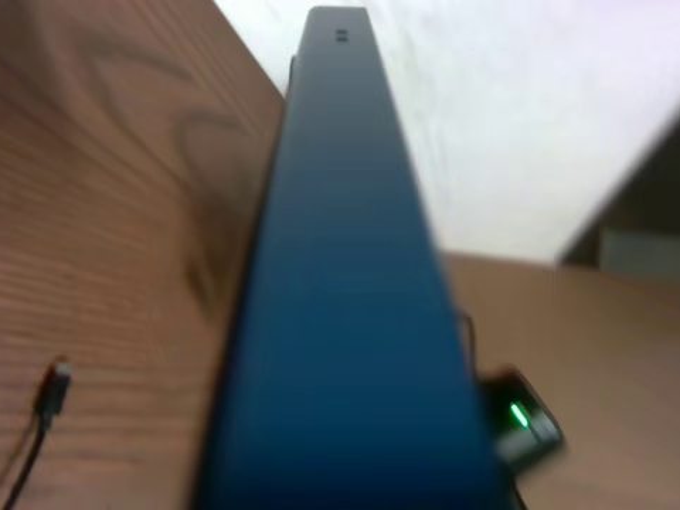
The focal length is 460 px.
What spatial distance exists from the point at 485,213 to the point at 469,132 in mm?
282

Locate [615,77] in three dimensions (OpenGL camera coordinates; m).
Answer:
(0.211, 0.136, -0.354)

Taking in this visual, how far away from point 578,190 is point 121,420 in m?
0.563

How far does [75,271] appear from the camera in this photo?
0.854 ft

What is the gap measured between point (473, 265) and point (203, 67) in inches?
30.05

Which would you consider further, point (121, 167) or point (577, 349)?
point (577, 349)

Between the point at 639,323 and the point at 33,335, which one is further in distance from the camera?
the point at 639,323

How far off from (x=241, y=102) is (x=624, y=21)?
0.290 metres

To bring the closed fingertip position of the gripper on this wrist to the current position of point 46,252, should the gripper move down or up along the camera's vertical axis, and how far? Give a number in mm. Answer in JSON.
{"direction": "up", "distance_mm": 35}

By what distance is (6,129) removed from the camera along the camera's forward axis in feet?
0.695

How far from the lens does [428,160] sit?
22.62 inches

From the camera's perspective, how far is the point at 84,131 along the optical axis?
253 mm

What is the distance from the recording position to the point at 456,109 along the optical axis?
442mm

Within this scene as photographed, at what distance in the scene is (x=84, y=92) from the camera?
0.249 metres

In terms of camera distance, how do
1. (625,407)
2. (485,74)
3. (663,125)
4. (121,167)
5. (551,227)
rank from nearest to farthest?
1. (121,167)
2. (485,74)
3. (663,125)
4. (551,227)
5. (625,407)

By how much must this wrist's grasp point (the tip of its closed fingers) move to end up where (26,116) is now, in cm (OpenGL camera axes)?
(-15.1, 10.1, -12.5)

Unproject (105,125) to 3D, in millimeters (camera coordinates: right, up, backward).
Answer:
(-137, 76, -266)

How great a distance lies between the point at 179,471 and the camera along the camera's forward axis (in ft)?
1.272

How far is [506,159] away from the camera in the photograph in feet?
1.742

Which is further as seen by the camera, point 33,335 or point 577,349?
point 577,349

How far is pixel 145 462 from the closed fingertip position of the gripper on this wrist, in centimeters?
31.2

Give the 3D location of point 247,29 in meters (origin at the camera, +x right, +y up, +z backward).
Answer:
(-0.076, 0.185, -0.373)

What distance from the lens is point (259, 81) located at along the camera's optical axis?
0.427 metres

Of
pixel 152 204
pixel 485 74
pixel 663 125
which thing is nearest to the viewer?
pixel 152 204

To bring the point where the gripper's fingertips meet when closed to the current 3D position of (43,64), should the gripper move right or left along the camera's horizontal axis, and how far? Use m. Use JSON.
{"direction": "left", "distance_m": 0.145}

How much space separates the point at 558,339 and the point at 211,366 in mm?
722

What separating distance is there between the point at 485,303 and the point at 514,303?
5.7cm
